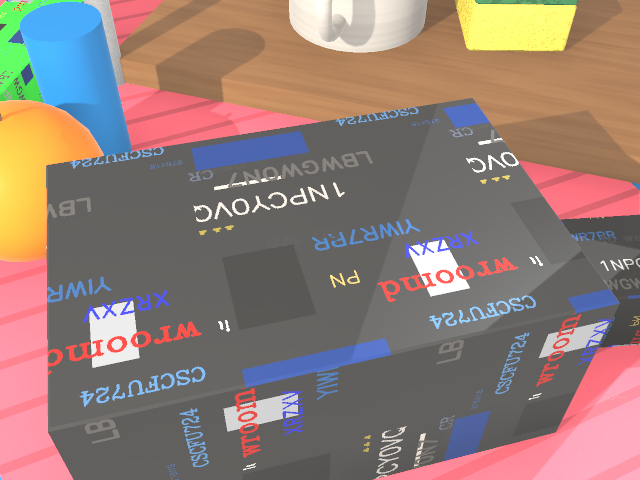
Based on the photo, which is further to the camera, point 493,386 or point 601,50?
point 601,50

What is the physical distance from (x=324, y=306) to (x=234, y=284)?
30 mm

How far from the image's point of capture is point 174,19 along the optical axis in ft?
1.57

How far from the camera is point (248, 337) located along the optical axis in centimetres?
21.5

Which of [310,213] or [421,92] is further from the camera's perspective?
[421,92]

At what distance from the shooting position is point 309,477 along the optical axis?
0.26m

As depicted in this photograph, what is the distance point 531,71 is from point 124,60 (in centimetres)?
25.3

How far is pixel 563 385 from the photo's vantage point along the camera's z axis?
0.847ft

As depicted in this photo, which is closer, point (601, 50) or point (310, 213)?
point (310, 213)

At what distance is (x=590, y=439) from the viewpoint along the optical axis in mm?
286

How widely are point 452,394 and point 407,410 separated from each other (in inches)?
0.64

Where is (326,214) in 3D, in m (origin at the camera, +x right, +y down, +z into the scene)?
(0.002, -0.009, 0.253)

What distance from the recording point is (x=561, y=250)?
24.2cm

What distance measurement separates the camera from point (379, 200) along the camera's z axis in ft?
0.85

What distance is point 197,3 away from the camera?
493 millimetres

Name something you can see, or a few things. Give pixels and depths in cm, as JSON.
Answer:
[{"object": "cylinder", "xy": [77, 69], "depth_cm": 34.6}]

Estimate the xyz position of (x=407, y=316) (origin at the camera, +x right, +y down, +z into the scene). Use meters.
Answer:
(0.027, 0.024, 0.221)

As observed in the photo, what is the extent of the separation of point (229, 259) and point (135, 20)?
335 millimetres
